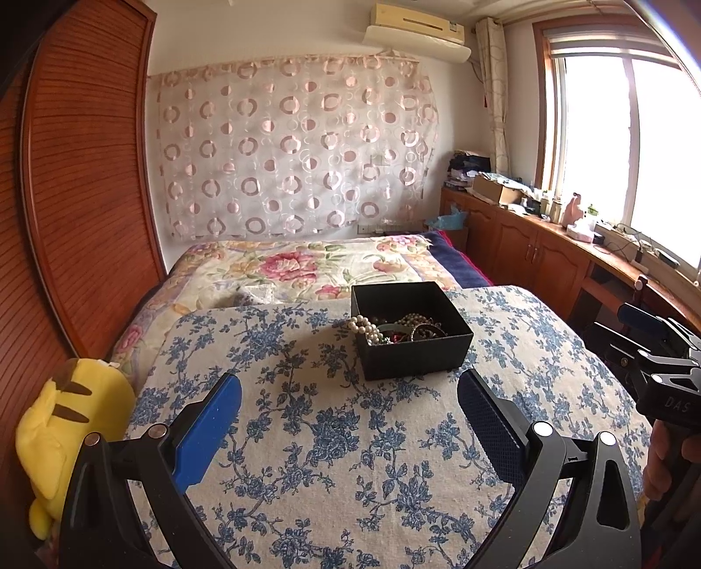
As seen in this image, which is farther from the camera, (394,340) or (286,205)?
(286,205)

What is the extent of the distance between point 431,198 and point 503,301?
2.00 m

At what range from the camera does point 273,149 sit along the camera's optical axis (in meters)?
1.75

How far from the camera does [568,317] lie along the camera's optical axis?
107.9cm

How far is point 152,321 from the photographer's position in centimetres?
69.8

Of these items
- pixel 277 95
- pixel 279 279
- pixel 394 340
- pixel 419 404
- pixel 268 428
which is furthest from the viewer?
pixel 277 95

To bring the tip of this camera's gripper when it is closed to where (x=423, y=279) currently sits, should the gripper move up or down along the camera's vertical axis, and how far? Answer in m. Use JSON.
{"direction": "up", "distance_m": 0.112}

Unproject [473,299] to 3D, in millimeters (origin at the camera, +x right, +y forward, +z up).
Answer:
(226, 457, -2)

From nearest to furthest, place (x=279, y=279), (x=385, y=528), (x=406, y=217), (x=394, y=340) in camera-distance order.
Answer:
(x=385, y=528), (x=394, y=340), (x=279, y=279), (x=406, y=217)

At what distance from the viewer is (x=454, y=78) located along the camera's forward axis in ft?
5.34

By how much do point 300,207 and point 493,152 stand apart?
1.66m

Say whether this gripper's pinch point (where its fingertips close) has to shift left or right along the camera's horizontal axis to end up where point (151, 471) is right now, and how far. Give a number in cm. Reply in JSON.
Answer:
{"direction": "left", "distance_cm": 5.0}

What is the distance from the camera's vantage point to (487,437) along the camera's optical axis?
3.00 inches

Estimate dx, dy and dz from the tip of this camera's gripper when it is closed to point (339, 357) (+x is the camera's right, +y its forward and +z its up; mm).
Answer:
(-14, 208, -41)

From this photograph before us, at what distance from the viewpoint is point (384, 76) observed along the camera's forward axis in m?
1.57

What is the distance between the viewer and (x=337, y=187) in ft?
6.63

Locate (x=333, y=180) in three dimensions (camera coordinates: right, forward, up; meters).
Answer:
(-0.130, 1.981, 0.930)

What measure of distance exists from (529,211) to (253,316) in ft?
6.04

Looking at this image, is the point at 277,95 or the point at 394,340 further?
the point at 277,95

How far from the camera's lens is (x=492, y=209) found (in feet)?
5.25

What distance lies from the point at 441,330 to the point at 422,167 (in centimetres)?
207.9

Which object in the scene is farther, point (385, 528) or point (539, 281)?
point (539, 281)

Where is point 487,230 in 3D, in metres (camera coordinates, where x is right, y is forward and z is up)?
(0.972, 1.692, 0.479)

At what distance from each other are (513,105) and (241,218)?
2444mm

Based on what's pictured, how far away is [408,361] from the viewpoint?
293 millimetres

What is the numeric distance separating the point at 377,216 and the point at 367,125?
2.558 feet

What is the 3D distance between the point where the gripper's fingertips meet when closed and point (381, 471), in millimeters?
148
